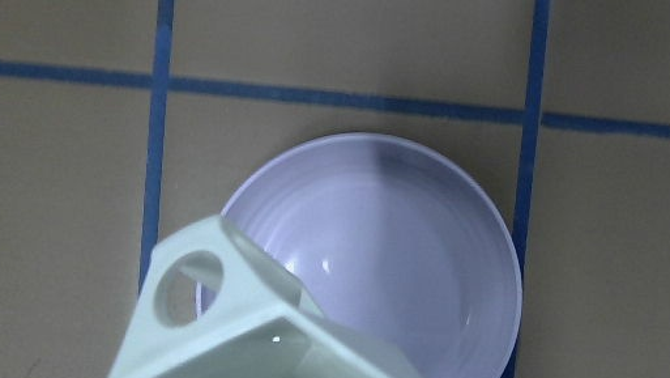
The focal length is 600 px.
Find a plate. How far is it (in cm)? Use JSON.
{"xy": [395, 241], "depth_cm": 38.8}
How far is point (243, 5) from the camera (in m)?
0.382
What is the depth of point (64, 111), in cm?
38.0
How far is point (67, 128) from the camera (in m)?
0.381
